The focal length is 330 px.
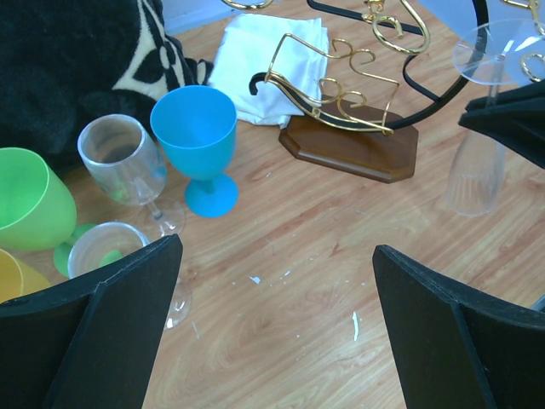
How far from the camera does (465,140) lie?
31.7cm

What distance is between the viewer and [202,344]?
15.36 inches

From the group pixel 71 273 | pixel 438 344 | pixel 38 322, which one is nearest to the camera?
pixel 38 322

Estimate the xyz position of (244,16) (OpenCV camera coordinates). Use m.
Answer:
(-0.062, -0.360, 0.622)

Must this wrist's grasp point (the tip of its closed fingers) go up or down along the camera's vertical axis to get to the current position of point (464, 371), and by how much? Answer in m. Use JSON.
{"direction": "down", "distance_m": 0.019}

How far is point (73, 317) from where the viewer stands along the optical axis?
7.4cm

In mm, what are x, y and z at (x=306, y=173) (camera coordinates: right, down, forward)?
(43, -52, 506)

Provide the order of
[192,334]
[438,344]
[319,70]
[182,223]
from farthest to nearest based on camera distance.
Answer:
[319,70], [182,223], [192,334], [438,344]

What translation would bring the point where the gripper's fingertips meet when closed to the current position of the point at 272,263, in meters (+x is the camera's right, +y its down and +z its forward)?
(-0.007, 0.055, 0.291)

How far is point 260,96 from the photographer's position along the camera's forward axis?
1.774 ft

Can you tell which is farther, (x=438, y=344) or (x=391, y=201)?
(x=391, y=201)

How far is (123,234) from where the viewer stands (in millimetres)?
266

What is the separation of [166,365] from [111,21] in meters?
0.382

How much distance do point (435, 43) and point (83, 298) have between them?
30.67 inches

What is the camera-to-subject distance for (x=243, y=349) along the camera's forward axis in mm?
391

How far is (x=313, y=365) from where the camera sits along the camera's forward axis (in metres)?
0.388

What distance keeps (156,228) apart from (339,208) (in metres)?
0.257

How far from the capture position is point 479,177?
326 mm

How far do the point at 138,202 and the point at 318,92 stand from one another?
1.083 feet

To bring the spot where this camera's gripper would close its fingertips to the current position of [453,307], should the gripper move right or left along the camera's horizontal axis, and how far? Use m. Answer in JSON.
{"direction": "right", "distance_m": 0.044}

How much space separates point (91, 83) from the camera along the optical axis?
0.351 metres

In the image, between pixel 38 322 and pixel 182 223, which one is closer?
pixel 38 322

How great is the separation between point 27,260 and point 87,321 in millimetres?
437

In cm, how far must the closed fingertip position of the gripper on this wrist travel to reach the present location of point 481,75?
19.8

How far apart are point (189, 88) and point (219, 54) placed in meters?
0.274

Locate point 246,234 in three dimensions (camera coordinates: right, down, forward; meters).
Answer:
(-0.043, 0.037, 0.456)

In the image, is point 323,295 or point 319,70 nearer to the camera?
point 323,295
